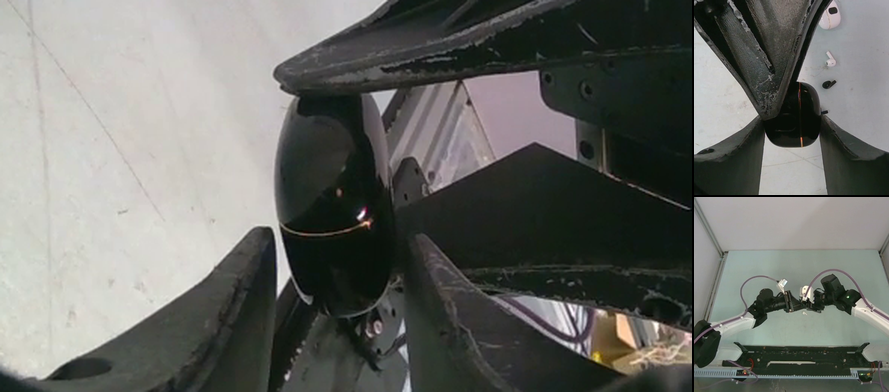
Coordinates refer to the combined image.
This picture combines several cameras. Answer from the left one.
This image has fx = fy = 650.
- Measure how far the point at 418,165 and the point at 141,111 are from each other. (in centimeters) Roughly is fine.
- Estimated: 33 centimeters.
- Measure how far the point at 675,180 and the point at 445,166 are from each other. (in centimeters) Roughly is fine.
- Estimated: 52 centimeters.
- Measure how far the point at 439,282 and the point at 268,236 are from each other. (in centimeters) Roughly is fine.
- Estimated: 5 centimeters.
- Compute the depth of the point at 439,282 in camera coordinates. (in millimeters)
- 112 millimeters, roughly.
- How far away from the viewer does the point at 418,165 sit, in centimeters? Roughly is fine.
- The depth is 63 centimeters.
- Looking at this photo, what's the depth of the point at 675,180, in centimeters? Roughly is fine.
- The depth is 16 centimeters.
